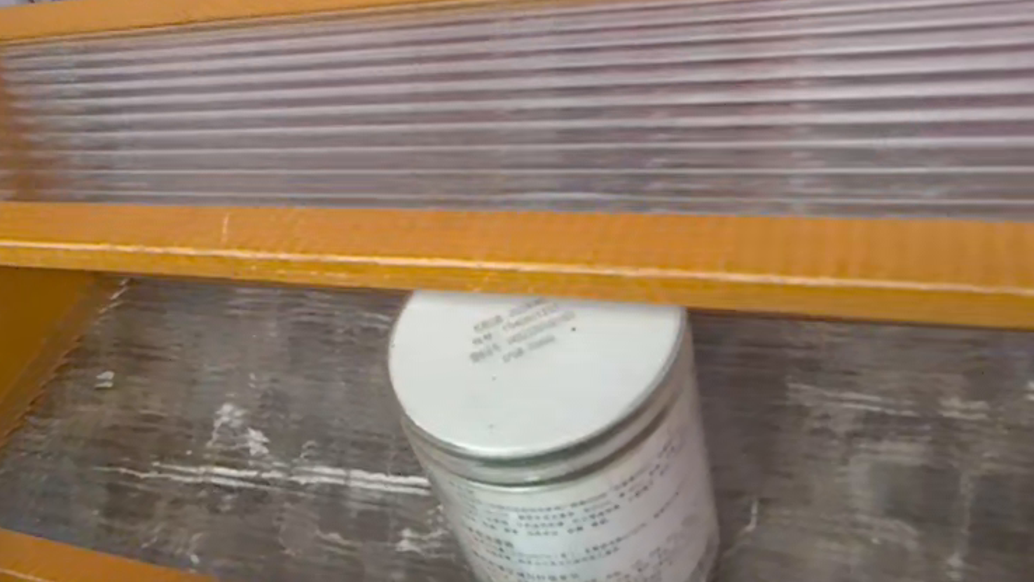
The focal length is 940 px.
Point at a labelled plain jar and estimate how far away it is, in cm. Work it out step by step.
Position in the image: (545, 394)
Edge pixels: (433, 487), (705, 447)
Span in the image = √((705 - 433)² + (487 - 447)²) = 275 px
Actual span ≈ 7.7 cm
Distance from the camera = focal length · actual span / span in the image = 940 · 7.7 / 275 = 26.3 cm
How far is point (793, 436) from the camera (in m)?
0.352
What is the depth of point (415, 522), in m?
0.373
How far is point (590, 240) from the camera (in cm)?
21.7
